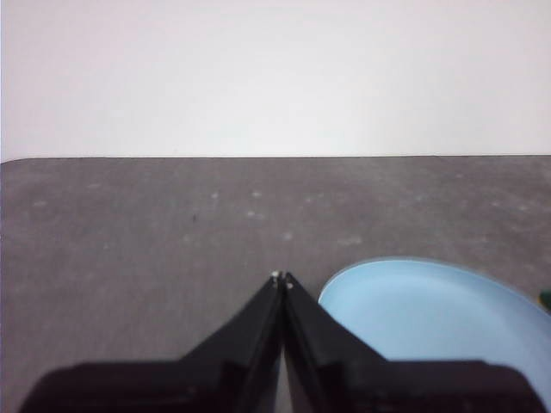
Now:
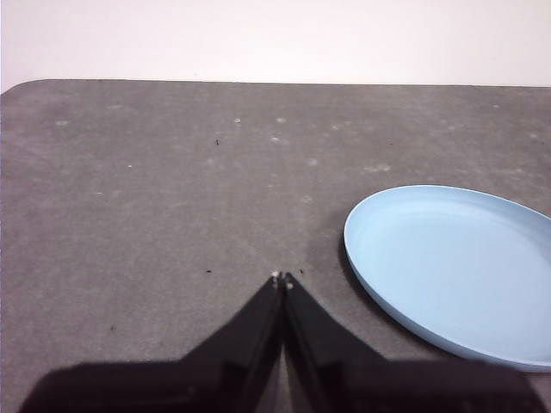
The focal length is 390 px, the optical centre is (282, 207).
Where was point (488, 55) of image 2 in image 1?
[447, 129]
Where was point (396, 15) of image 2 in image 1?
[361, 96]
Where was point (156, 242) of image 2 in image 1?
[129, 328]
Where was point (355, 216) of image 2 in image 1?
[328, 292]
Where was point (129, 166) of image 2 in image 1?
[105, 247]
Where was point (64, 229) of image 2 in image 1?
[35, 317]
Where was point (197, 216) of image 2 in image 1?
[172, 298]
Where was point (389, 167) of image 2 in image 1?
[361, 239]
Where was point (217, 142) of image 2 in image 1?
[194, 219]
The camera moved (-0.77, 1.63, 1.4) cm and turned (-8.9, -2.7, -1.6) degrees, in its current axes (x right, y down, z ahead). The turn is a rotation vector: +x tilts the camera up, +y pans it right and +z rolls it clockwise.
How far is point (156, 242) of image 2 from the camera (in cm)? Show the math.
In image 1: (129, 328)
Lens distortion: small
With the camera's turn undone = (129, 328) rotated by (8.9, 2.7, 1.6) degrees = (152, 259)
Shift in y = 259 - 242 = 17 px
Pixels from centre = 259 - 207 = 52 px
Depth = (focal length * move down - pixels from centre * move ahead) / shift = (390 * 1.63 - 52 * 1.4) / 17 = (635.7 - 72.8) / 17 = 562.9 / 17 = 33.1 cm
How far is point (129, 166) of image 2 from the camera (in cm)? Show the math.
In image 1: (105, 247)
Lens distortion: small
With the camera's turn undone = (105, 247) rotated by (8.9, 2.7, 1.6) degrees = (127, 181)
Shift in y = 181 - 166 = 15 px
Pixels from centre = 181 - 207 = -26 px
Depth = (focal length * move down - pixels from centre * move ahead) / shift = (390 * 1.63 - (-26) * 1.4) / 15 = (635.7 - (-36.4)) / 15 = 672.1 / 15 = 44.8 cm
